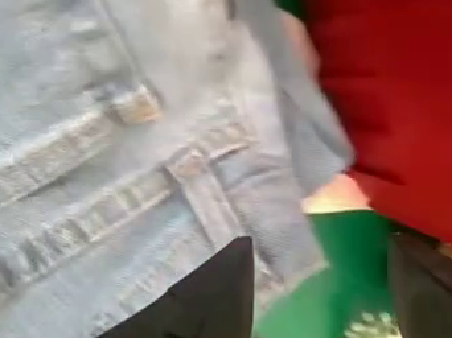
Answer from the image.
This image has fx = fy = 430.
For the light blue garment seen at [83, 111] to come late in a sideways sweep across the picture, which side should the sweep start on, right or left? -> right
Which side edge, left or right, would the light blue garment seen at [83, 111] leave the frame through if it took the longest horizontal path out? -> right
